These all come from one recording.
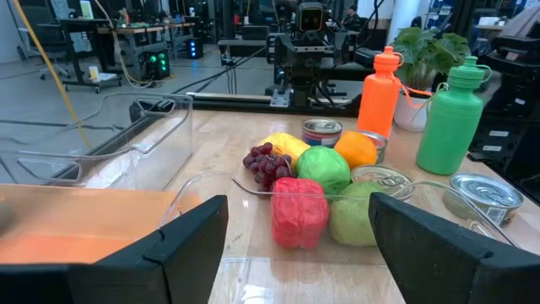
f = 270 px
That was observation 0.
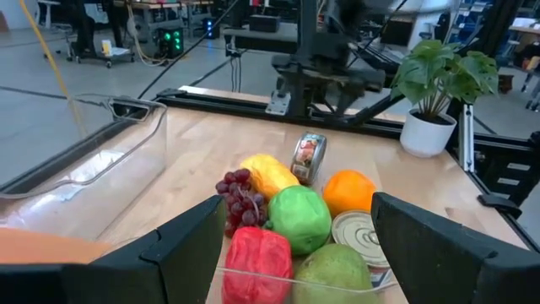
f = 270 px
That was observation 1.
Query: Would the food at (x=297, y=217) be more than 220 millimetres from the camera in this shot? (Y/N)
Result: Y
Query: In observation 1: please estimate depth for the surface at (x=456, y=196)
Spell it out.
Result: Four hundred seventy-seven millimetres
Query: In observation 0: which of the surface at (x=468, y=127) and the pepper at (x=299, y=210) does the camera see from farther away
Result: The surface at (x=468, y=127)
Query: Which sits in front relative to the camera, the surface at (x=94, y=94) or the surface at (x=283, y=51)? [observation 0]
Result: The surface at (x=283, y=51)
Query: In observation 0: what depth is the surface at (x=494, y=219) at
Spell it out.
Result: Three hundred fifty-five millimetres
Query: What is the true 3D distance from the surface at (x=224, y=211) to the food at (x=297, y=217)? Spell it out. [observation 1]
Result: Two hundred six millimetres
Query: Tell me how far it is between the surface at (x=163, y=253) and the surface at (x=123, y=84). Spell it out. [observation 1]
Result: Three thousand seven hundred forty-five millimetres
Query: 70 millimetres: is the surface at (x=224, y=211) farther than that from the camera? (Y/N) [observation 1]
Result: Y
